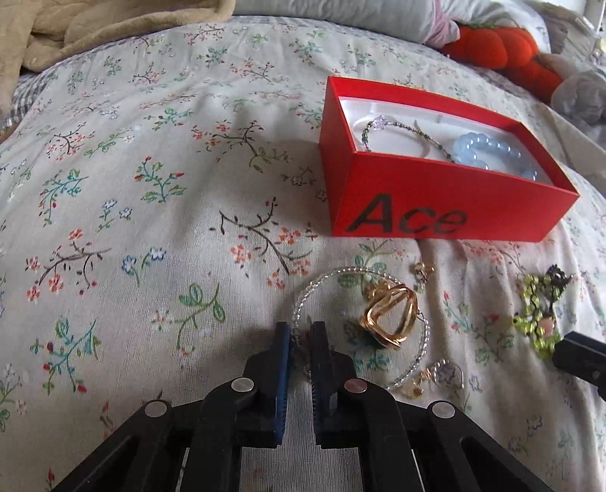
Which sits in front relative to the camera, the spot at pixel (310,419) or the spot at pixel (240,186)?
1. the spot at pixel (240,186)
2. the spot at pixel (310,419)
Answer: 2
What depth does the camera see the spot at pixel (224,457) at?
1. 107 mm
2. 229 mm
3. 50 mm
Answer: 3
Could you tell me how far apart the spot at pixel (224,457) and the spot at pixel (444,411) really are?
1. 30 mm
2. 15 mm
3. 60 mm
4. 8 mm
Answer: 3
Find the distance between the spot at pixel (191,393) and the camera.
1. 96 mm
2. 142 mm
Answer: 1
